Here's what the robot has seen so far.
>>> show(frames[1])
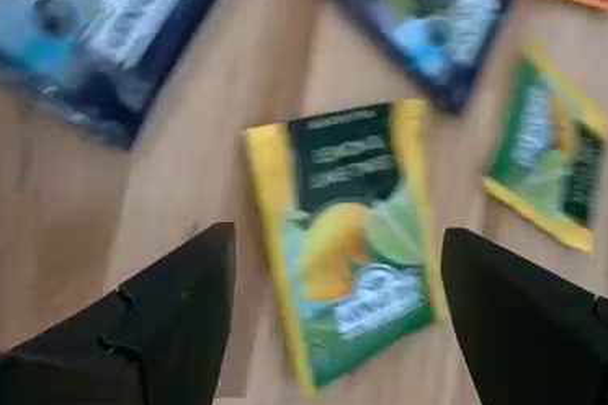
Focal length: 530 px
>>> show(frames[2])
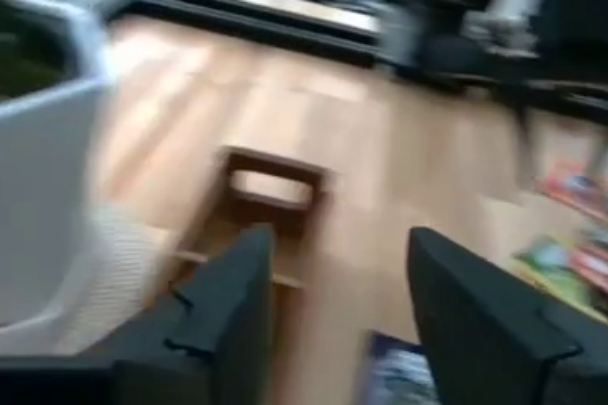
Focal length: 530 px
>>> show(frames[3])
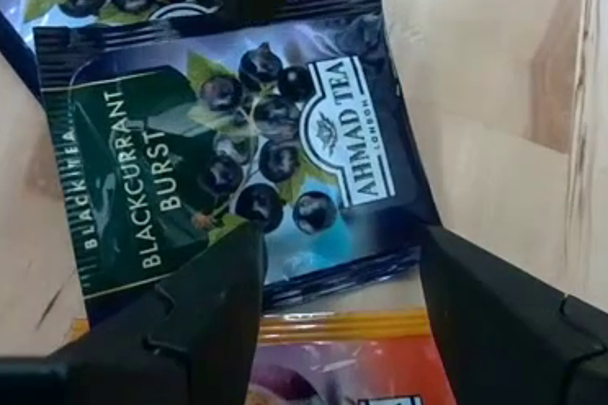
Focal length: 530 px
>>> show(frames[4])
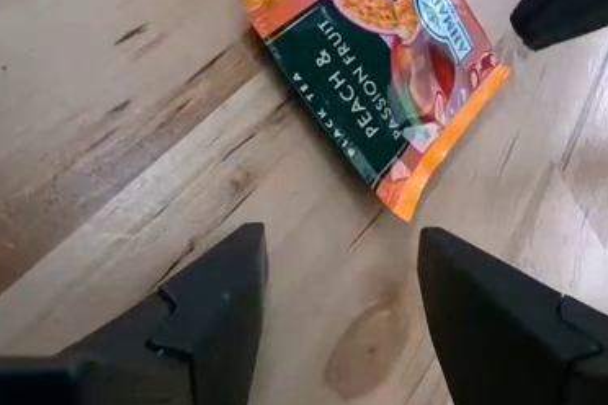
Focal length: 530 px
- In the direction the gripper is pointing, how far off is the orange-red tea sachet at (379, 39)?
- Still 0.04 m.
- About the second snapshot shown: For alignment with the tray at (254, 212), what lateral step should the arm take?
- It comes to 0.04 m to the left.
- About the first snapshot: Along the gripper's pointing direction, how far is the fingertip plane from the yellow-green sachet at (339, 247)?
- Close to 0.04 m.
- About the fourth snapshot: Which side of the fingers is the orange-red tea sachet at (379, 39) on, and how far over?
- It comes to 0.01 m to the right.
